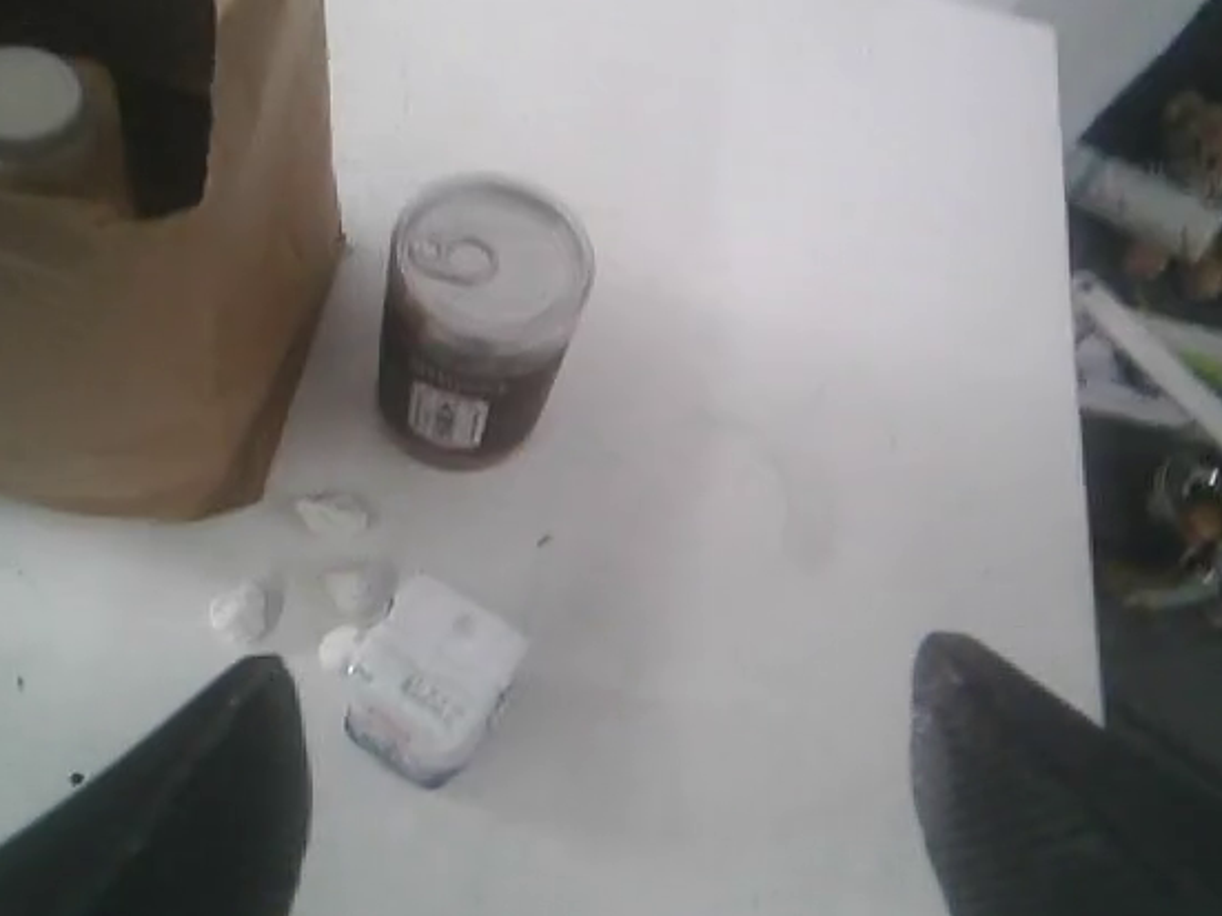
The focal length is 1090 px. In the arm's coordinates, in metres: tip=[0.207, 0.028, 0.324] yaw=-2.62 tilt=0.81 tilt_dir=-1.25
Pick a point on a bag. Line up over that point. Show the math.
Bag: pixel (127, 331)
Spot straight below the gripper: (392, 886)
Error right in the image ≈ -0.088 m
Error up in the image ≈ 0.118 m
Image right, in the arm's axes = (cos(yaw), sin(yaw)) = (cos(-2.62), sin(-2.62)) = (-0.867, -0.498)
Image up, in the arm's axes = (-sin(yaw), cos(yaw)) = (0.498, -0.867)
Move = error right × image right + error up × image up = -0.088 × (-0.867, -0.498) + 0.118 × (0.498, -0.867) = (0.135, -0.058) m
Target = tip + move = (0.207, 0.028) + (0.135, -0.058) = (0.342, -0.030) m
Distance to move = √(0.135² + (-0.058)²) = 0.147 m
Lined up already (within 0.02 m)? 0.147 ≥ 0.02, so no
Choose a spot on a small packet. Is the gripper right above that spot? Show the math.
Small packet: pixel (431, 673)
Spot straight below the gripper: (392, 886)
Error right in the image ≈ 0.000 m
Error up in the image ≈ 0.056 m
Image right, in the arm's axes = (cos(yaw), sin(yaw)) = (cos(-2.62), sin(-2.62)) = (-0.867, -0.498)
Image up, in the arm's axes = (-sin(yaw), cos(yaw)) = (0.498, -0.867)
Move = error right × image right + error up × image up = 0.000 × (-0.867, -0.498) + 0.056 × (0.498, -0.867) = (0.028, -0.049) m
Target = tip + move = (0.207, 0.028) + (0.028, -0.049) = (0.235, -0.021) m
Distance to move = √(0.028² + (-0.049)²) = 0.056 m
Lined up (within 0.02 m)? 0.056 ≥ 0.02, so no
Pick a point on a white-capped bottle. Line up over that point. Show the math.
White-capped bottle: pixel (34, 120)
Spot straight below the gripper: (392, 886)
Error right in the image ≈ -0.131 m
Error up in the image ≈ 0.200 m
Image right, in the arm's axes = (cos(yaw), sin(yaw)) = (cos(-2.62), sin(-2.62)) = (-0.867, -0.498)
Image up, in the arm's axes = (-sin(yaw), cos(yaw)) = (0.498, -0.867)
Move = error right × image right + error up × image up = -0.131 × (-0.867, -0.498) + 0.200 × (0.498, -0.867) = (0.213, -0.108) m
Target = tip + move = (0.207, 0.028) + (0.213, -0.108) = (0.420, -0.080) m
Distance to move = √(0.213² + (-0.108)²) = 0.239 m
Lined up already (within 0.02 m)? 0.239 ≥ 0.02, so no
